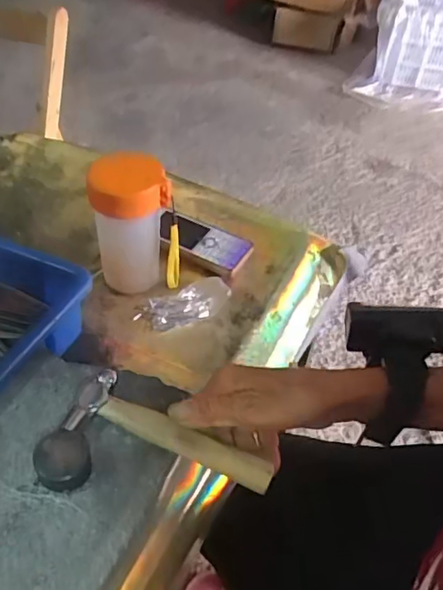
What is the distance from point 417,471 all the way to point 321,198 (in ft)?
3.769

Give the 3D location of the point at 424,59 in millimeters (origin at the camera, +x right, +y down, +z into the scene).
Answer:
(667, -777, 2011)

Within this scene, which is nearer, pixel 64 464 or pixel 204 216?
pixel 64 464

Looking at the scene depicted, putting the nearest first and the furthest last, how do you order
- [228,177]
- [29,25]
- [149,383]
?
1. [149,383]
2. [29,25]
3. [228,177]

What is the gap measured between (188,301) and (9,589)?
0.325m

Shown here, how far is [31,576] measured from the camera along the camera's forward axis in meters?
0.311

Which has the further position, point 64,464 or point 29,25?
point 29,25

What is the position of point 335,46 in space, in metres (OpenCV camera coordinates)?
(0.437, -0.971, 2.344)

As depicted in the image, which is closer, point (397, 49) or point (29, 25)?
point (29, 25)

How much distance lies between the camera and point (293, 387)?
0.356 m

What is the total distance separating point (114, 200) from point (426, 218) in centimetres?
130.5

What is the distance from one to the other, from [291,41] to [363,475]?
210.4 cm

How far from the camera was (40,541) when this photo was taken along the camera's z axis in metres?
0.326

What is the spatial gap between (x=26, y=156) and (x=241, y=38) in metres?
1.949

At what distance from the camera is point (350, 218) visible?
159.1 centimetres

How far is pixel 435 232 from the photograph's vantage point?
154.7cm

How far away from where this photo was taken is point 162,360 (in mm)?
506

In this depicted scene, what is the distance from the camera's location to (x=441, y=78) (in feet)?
6.663

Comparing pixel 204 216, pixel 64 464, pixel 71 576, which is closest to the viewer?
pixel 71 576

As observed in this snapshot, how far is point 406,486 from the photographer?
595mm

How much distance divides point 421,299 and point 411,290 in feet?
0.101

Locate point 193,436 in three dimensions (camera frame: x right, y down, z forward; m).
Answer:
(-0.021, 0.101, 0.376)

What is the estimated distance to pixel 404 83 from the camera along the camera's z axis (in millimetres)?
2080
